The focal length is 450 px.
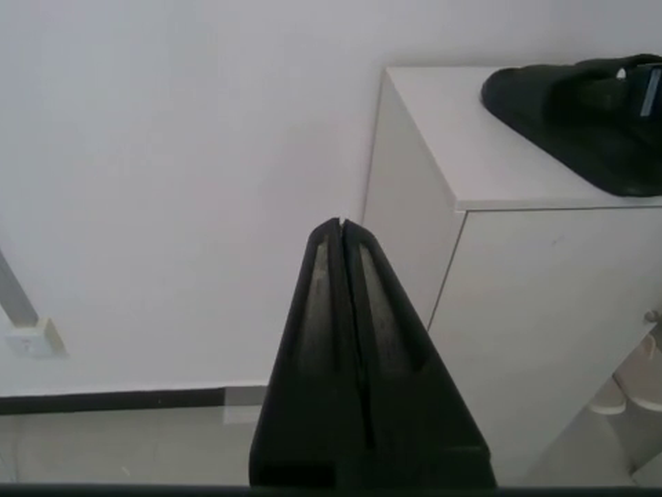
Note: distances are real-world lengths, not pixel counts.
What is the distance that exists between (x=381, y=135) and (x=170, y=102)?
293 mm

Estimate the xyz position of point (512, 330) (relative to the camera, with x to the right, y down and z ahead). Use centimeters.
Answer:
(19.5, 8.9, 49.4)

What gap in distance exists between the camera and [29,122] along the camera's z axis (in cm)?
59.4

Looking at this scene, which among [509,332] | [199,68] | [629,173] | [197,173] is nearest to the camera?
[629,173]

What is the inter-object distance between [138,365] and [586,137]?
3.112 ft

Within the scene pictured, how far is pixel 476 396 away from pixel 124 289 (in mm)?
634

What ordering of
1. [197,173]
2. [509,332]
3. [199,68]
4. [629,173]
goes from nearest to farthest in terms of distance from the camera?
[629,173]
[509,332]
[199,68]
[197,173]

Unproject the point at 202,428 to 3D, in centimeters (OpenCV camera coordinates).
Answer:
(-31.6, 44.0, 107.1)

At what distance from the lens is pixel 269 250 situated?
79.9 cm

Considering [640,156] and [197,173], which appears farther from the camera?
[197,173]

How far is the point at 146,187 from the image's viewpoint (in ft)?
2.24

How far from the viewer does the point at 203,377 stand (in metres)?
1.05

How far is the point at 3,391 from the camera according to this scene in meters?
1.00

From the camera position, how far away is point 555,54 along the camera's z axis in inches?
24.76

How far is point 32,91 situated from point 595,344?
77.4 centimetres

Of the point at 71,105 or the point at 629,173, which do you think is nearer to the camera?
the point at 629,173

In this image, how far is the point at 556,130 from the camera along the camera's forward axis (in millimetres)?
446

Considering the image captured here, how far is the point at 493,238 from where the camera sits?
15.43 inches

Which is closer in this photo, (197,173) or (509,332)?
(509,332)

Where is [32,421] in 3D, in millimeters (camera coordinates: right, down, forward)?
(-730, 424, 1043)

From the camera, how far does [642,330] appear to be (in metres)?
0.53

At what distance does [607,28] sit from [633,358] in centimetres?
56.5

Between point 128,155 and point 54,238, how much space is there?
22.3cm
